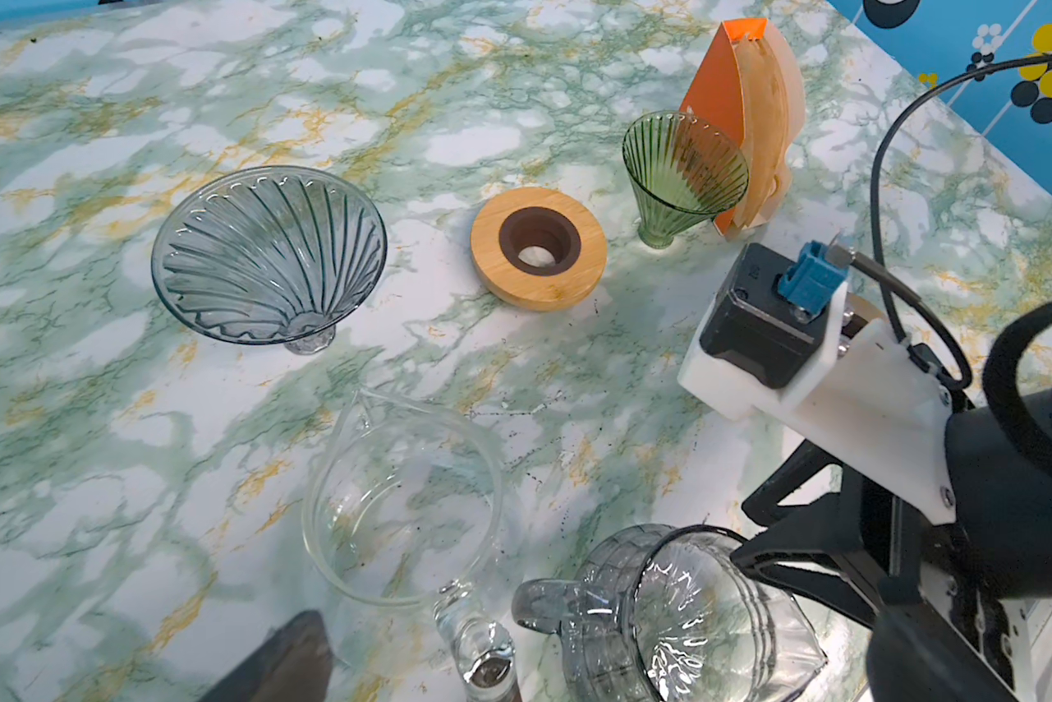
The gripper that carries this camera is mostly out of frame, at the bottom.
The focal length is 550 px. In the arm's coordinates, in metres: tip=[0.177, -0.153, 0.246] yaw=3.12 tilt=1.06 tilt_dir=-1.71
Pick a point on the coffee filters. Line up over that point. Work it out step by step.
Coffee filters: pixel (768, 108)
Spot straight below the gripper: (515, 677)
Gap right in the picture ~ 0.174 m
Gap up in the picture ~ 0.356 m
Picture right, in the arm's axes = (cos(yaw), sin(yaw)) = (cos(3.12), sin(3.12)) = (-1.000, 0.022)
Picture up, in the arm's axes = (-sin(yaw), cos(yaw)) = (-0.022, -1.000)
Move = gap right * picture right + gap up * picture up = 0.174 * (-1.000, 0.022) + 0.356 * (-0.022, -1.000) = (-0.182, -0.352) m
Target = tip + move = (0.177, -0.153) + (-0.182, -0.352) = (-0.005, -0.505) m
Length of the move = sqrt((-0.182)**2 + (-0.352)**2) = 0.396 m
Already lined up (within 0.02 m)? 0.396 >= 0.02, so no
